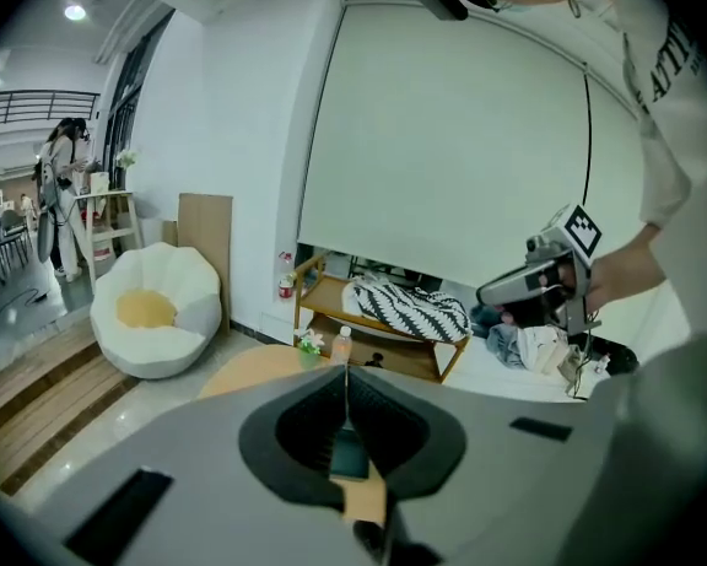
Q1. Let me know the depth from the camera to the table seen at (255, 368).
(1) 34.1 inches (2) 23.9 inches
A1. (2) 23.9 inches

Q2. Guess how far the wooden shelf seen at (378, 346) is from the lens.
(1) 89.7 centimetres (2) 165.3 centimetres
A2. (1) 89.7 centimetres

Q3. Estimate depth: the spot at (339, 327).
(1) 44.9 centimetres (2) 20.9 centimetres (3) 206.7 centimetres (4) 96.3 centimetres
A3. (4) 96.3 centimetres

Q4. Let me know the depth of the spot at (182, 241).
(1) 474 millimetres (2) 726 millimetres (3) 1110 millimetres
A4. (3) 1110 millimetres

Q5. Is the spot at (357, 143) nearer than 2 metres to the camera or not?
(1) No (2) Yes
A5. (2) Yes

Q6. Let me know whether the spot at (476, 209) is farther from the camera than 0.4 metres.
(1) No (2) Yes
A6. (2) Yes

